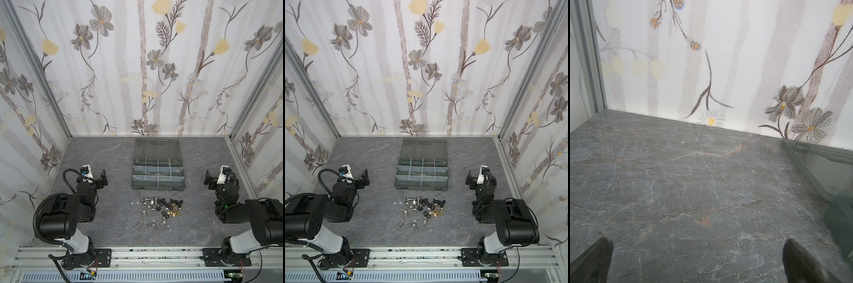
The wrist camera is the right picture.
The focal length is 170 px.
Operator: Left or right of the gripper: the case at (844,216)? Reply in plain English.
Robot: right
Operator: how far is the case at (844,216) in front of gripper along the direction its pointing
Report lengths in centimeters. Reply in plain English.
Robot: 9.9 cm along the approach axis.
